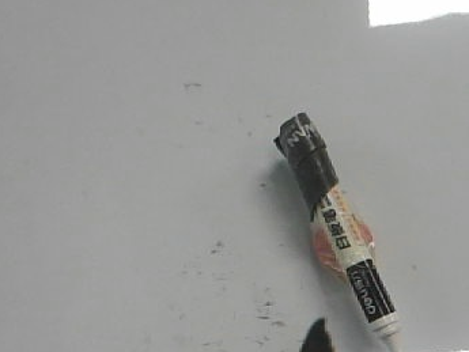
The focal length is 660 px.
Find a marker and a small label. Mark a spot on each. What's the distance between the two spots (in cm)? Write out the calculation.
Marker: pixel (343, 238), depth ≈ 31.8 cm
Small label: pixel (373, 296), depth ≈ 31.3 cm
Difference across the image ≈ 3.1 cm
Depth difference = 31.8 - 31.3 = 0.5 cm
Distance = sqrt(difference across the image^2 + depth difference^2) = sqrt(3.1^2 + 0.5^2) = 3.1 cm
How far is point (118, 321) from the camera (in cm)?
33.8
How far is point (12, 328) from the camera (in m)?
0.339
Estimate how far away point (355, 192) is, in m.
0.350
